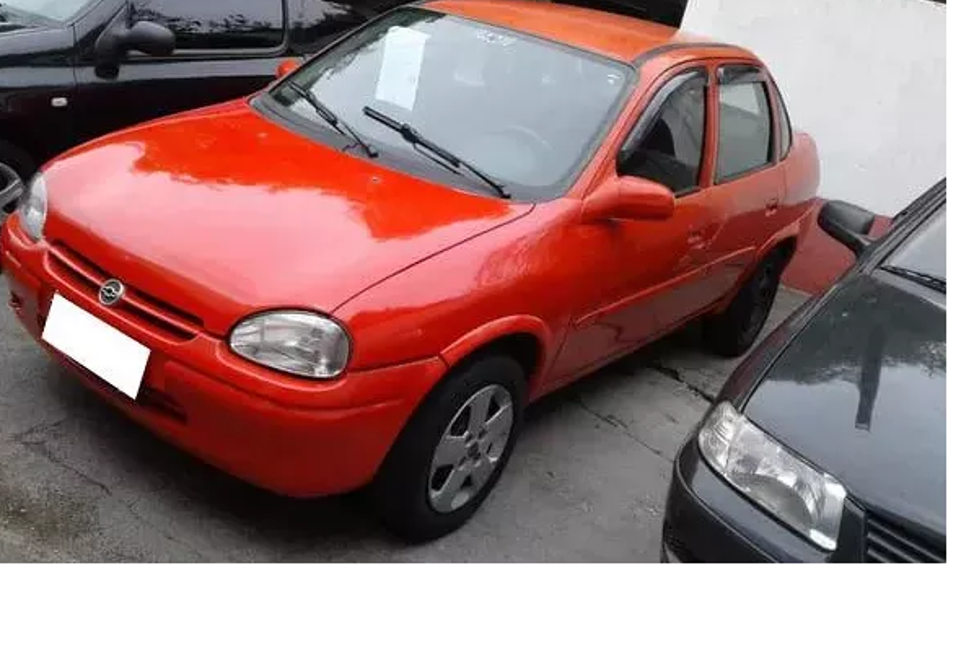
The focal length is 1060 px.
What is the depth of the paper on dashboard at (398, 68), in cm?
402.0
